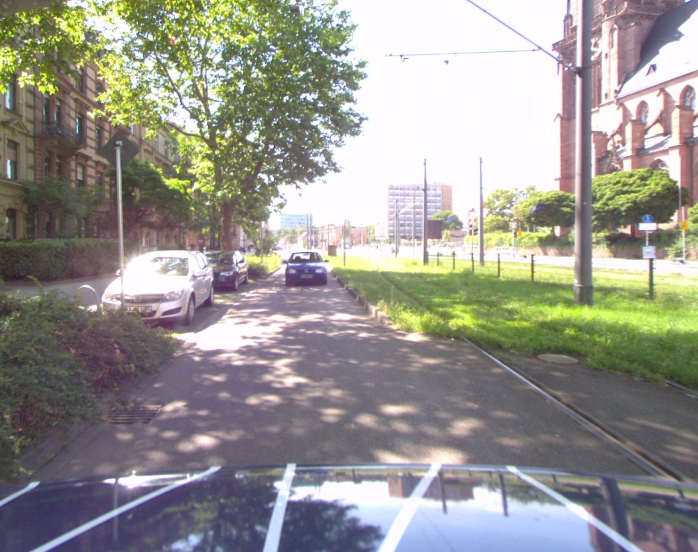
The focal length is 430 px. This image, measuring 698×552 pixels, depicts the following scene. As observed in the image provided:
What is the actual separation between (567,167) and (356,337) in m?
72.4

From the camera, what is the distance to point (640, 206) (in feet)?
128

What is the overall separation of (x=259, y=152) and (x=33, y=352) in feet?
62.8

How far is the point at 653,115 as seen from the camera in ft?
187

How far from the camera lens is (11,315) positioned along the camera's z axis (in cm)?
456

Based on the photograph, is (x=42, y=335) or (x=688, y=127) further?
(x=688, y=127)

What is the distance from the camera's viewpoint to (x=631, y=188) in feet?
133

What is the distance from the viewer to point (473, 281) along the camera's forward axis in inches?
734

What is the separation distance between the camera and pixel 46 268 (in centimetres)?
1451

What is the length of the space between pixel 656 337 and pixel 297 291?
1091cm

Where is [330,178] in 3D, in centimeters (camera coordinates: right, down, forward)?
(-119, -520, 2265)

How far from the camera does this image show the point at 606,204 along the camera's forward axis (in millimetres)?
41529

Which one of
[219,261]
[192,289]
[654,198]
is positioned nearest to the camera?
[192,289]

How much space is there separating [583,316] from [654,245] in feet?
119

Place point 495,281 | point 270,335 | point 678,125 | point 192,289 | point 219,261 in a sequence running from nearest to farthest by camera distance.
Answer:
point 270,335
point 192,289
point 219,261
point 495,281
point 678,125

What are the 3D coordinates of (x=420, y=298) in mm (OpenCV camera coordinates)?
(1903, 605, 12778)

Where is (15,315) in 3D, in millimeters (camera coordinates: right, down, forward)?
(-4003, 475, 4635)

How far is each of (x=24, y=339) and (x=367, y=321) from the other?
663 cm

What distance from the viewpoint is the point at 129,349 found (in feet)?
16.2

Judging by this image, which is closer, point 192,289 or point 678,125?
point 192,289

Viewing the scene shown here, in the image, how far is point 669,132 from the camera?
5541cm

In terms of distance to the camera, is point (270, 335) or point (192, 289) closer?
point (270, 335)

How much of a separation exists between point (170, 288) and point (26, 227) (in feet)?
67.7
